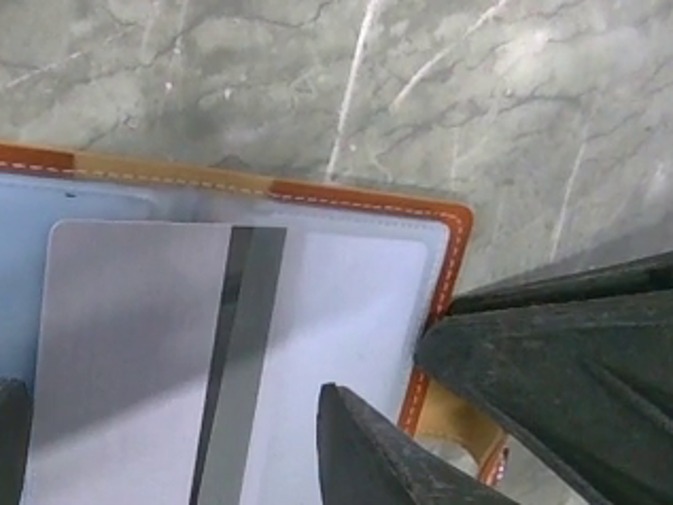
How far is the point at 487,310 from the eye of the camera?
0.677ft

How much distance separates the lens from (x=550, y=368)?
183 millimetres

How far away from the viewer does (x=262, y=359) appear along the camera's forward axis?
18.0 cm

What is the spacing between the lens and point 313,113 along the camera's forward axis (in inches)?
6.98

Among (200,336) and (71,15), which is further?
(200,336)

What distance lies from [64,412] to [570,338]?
104 mm

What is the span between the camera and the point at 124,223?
0.508 feet

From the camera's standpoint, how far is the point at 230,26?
16.1 centimetres

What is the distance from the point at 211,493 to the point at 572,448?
0.258 ft

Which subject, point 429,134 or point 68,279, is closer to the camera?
point 68,279

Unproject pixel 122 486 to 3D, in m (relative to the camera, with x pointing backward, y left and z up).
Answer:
(-0.167, 0.045, -0.049)

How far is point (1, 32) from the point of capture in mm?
137

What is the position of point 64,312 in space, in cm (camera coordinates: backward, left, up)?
(-15.2, 5.1, -1.1)

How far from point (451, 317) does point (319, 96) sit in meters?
0.059

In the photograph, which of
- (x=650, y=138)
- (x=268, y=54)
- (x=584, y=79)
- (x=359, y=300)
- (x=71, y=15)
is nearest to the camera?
(x=71, y=15)

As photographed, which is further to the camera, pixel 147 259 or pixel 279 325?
pixel 279 325

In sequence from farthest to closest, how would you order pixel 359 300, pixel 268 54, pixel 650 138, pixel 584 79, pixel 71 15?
pixel 650 138, pixel 584 79, pixel 359 300, pixel 268 54, pixel 71 15

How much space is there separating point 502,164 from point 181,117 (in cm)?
8.7

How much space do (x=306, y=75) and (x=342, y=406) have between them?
7.6 cm

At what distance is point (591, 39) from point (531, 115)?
2.4 centimetres

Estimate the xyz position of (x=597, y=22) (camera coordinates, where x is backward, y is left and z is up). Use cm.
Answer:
(-21.6, -6.2, 5.5)

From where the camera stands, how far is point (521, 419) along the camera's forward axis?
0.189 meters

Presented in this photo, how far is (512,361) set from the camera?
0.613 feet
